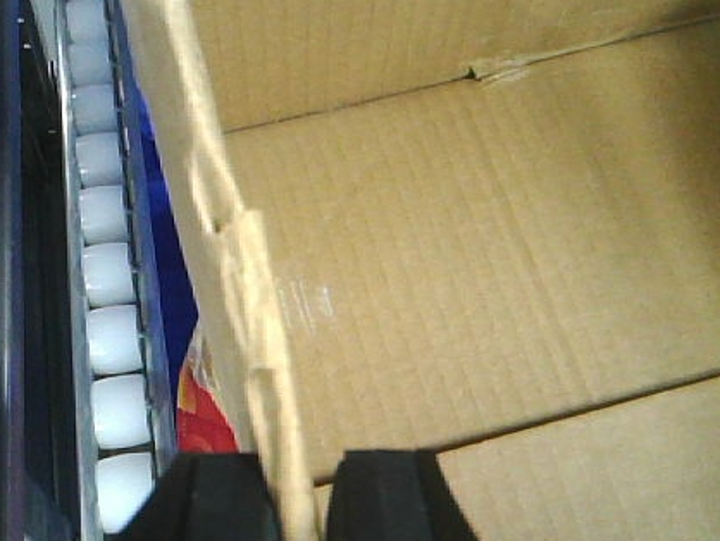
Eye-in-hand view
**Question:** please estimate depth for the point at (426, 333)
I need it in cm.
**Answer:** 31.6 cm

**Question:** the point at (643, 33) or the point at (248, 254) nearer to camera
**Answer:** the point at (248, 254)

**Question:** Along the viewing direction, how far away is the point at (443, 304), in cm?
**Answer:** 32.1 cm

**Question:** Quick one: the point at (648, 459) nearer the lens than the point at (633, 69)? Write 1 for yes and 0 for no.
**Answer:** 1

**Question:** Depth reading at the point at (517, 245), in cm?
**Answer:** 33.4 cm

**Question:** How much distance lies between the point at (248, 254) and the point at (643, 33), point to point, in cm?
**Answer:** 30.2 cm

